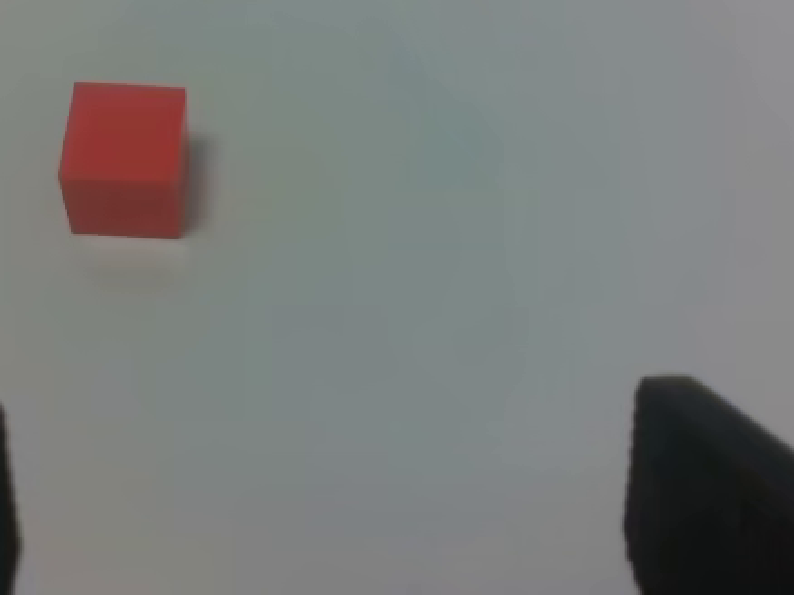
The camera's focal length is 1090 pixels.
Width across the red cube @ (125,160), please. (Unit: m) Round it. 0.04 meters
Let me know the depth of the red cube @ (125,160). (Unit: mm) 376 millimeters
